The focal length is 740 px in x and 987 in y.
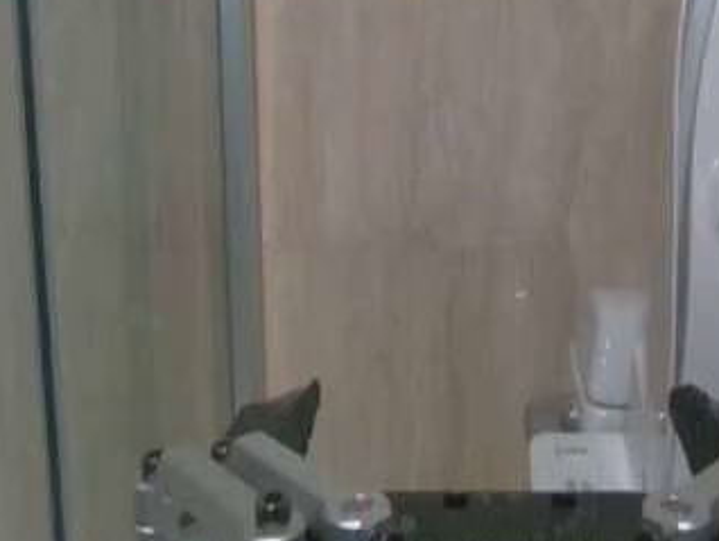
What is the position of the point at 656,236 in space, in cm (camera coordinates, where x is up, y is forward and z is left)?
(2.8, 83.4, -35.6)

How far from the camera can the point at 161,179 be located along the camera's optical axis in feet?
2.641

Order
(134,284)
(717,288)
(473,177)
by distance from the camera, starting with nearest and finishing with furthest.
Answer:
(717,288)
(134,284)
(473,177)

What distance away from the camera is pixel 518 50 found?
0.813 meters

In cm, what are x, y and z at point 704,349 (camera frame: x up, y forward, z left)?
(-4.3, 49.2, -24.3)

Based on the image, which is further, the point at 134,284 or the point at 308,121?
the point at 308,121

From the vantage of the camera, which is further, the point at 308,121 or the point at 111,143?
the point at 308,121

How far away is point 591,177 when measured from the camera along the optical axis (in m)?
0.831

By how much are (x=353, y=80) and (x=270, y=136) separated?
112 millimetres

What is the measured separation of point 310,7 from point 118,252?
28.8 cm

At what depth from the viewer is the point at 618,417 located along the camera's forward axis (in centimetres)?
68.3

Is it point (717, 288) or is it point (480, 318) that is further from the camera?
point (480, 318)

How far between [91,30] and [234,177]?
0.185m

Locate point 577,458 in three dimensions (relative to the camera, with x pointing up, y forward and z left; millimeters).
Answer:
(-127, 649, -198)

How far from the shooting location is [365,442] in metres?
0.935

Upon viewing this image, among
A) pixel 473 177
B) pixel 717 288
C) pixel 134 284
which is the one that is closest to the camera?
pixel 717 288

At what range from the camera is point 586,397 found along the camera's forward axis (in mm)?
714

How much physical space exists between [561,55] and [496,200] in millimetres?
148

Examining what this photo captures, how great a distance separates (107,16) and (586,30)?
0.520m

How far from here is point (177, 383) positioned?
2.793 feet

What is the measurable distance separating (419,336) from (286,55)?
29.6cm

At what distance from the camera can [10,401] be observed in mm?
945

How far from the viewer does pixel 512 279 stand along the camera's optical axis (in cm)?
87.0
